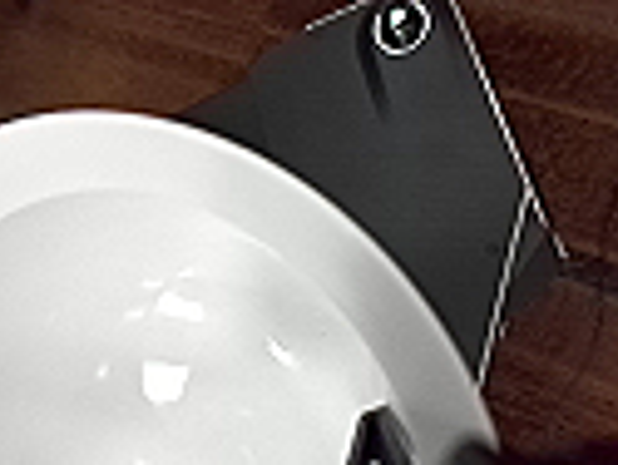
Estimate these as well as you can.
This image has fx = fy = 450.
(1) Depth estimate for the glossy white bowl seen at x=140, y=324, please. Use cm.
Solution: 16.8 cm
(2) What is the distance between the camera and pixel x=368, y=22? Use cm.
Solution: 42.9 cm
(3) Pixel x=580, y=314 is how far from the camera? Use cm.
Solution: 57.6 cm
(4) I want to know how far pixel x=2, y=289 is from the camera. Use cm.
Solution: 16.1 cm
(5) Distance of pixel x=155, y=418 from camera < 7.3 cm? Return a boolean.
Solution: False
